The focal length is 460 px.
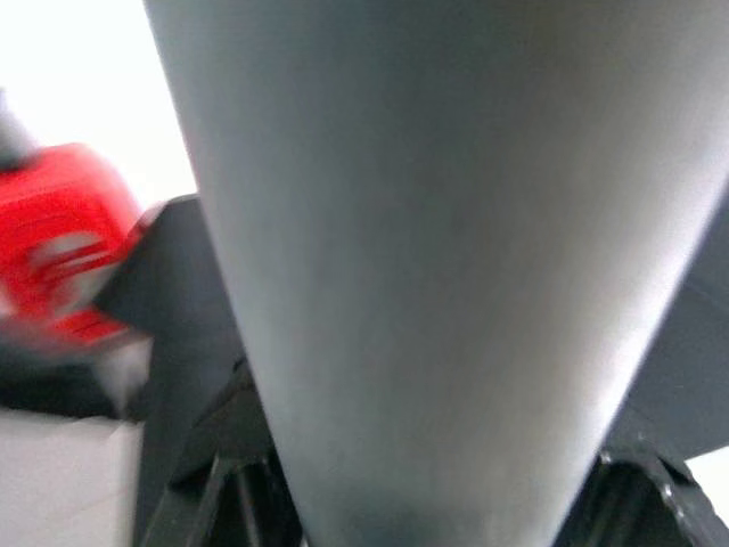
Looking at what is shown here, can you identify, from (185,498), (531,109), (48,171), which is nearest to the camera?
(531,109)

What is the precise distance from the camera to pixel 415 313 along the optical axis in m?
0.04

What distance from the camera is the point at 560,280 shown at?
0.04m

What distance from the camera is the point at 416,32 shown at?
0.108 ft

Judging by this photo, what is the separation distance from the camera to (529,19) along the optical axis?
0.03 m

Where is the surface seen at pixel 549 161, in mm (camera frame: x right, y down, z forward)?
(15, -9, 37)

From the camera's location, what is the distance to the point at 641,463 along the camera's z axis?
60 mm

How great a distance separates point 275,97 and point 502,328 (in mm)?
30

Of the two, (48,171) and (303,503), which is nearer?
(303,503)

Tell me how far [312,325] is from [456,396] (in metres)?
0.02

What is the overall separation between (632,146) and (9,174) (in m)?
1.02

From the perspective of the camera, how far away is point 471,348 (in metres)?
0.05

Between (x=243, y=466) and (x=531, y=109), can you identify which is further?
(x=243, y=466)

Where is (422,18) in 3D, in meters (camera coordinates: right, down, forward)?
(0.004, -0.018, 0.033)

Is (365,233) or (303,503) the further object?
(303,503)

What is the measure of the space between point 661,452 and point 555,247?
0.138 ft

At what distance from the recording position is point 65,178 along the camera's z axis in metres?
0.80

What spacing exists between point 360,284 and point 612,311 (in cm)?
2.5

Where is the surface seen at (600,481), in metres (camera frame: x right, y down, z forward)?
(0.032, 0.028, 0.061)

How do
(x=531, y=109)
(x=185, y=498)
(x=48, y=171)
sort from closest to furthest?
(x=531, y=109) < (x=185, y=498) < (x=48, y=171)

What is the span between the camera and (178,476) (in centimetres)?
6.1

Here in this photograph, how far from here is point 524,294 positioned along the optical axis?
43 mm
